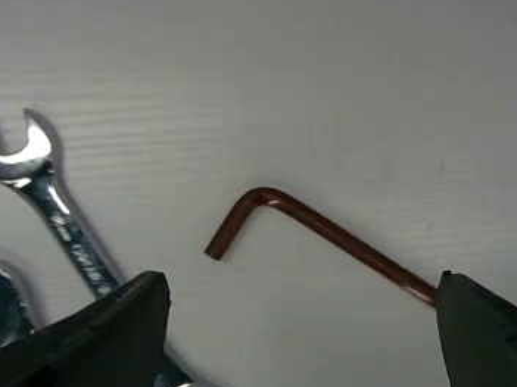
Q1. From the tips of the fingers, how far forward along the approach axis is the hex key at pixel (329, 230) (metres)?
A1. 0.067 metres

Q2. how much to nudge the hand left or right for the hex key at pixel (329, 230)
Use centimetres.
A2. Right: 1.2 centimetres

